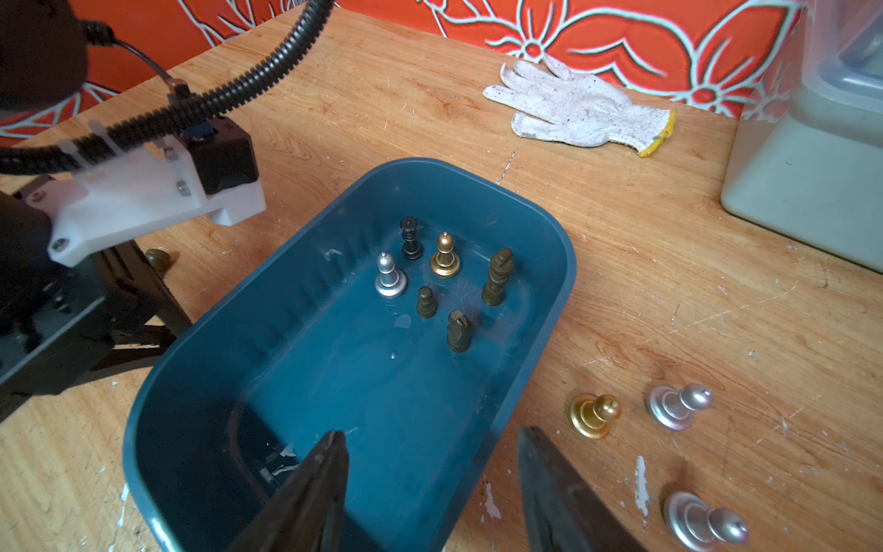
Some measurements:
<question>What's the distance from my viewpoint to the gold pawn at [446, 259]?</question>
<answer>25.6 cm.</answer>
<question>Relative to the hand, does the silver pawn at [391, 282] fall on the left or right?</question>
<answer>Left.</answer>
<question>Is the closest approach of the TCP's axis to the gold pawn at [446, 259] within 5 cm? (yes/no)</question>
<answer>Yes.</answer>
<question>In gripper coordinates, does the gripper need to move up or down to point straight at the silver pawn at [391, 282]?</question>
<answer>Down.</answer>
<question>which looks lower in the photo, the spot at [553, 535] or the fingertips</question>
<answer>The spot at [553, 535].</answer>
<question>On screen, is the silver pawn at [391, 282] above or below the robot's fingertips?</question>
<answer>Above.</answer>
